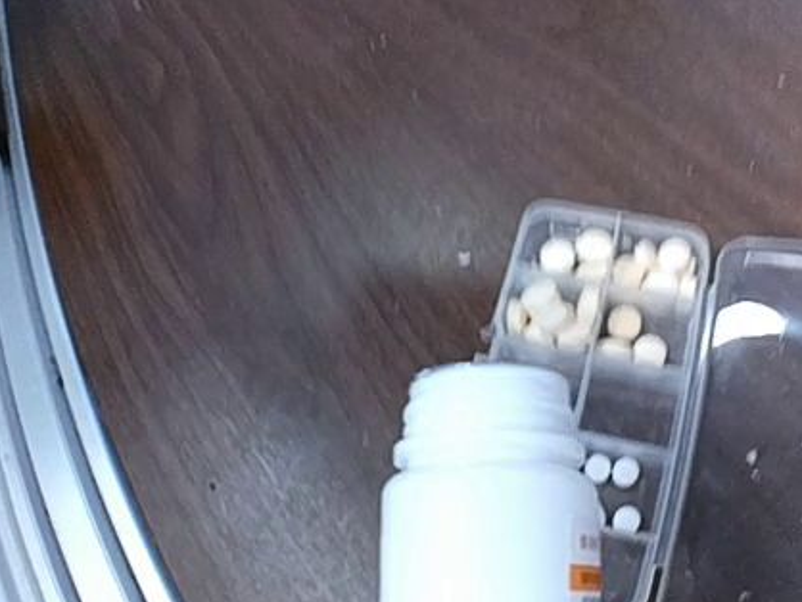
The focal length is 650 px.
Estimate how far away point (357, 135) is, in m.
0.268
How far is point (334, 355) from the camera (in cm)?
22.8
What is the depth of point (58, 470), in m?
0.224
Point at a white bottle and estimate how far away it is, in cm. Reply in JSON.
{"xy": [490, 507], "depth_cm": 8.0}
